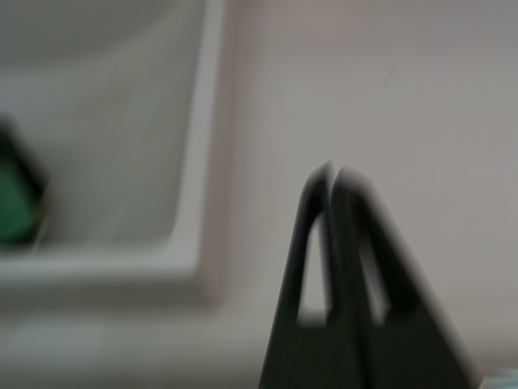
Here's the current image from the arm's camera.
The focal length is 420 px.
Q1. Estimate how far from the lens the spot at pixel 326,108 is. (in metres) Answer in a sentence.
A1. That's 0.334 meters.

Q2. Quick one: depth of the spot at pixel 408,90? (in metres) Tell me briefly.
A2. Estimated at 0.336 meters.

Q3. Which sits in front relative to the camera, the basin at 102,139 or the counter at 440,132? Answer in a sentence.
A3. The counter sits closer.

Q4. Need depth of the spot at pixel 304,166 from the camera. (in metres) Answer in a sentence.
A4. The depth is 0.305 meters.

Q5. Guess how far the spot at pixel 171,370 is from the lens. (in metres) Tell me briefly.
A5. Around 0.237 meters.

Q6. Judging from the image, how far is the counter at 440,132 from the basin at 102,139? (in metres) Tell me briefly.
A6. About 0.290 meters, straight-line.

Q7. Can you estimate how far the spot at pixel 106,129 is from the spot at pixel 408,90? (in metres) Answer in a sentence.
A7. I get 0.270 meters.

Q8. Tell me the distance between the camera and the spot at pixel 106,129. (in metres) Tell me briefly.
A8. 0.397 meters, roughly.

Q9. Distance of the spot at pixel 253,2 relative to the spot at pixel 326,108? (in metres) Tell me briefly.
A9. 0.158 meters

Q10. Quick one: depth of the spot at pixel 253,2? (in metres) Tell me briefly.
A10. Close to 0.418 meters.

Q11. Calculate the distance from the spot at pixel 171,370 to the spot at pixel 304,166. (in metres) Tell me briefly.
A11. Just about 0.160 meters.

